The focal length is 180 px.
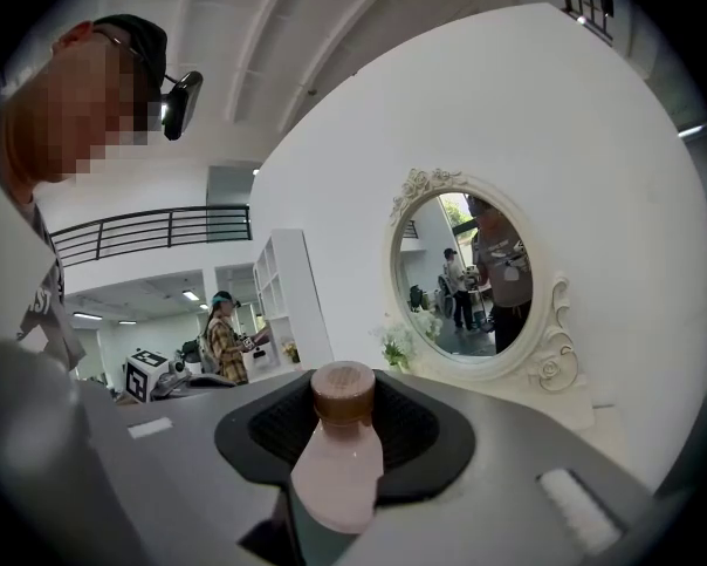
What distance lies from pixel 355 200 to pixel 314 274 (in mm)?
692

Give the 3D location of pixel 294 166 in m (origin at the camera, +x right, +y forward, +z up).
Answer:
(-0.563, 1.469, 1.116)

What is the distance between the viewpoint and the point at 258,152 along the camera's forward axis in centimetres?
383.1

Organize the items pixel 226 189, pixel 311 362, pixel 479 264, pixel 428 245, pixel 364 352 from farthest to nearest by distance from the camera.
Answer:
pixel 226 189 → pixel 311 362 → pixel 364 352 → pixel 428 245 → pixel 479 264

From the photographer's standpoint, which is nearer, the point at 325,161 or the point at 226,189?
the point at 325,161

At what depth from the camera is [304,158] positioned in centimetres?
129.3

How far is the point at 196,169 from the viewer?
119.18 inches

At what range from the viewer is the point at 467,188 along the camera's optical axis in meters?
0.466

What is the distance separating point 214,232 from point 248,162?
2288 mm

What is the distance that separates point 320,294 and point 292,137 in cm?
163.5

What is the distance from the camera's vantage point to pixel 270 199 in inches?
82.81

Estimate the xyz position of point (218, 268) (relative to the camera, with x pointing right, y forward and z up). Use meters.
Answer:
(-2.636, 2.942, 0.266)

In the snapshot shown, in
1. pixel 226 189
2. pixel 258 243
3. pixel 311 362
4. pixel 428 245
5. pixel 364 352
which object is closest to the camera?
pixel 428 245

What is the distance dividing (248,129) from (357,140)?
545.9 cm

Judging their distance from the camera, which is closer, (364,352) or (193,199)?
(364,352)

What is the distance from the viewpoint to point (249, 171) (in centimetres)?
411.3

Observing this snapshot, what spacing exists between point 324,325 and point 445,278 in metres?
1.042

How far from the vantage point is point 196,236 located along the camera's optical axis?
2.833 m

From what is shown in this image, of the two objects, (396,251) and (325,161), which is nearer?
(396,251)

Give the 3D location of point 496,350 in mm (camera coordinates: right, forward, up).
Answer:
(480, 484, -228)

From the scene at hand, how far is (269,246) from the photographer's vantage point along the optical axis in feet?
4.927

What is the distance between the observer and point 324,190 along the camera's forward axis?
1126mm

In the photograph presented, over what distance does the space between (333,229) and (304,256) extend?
457 mm
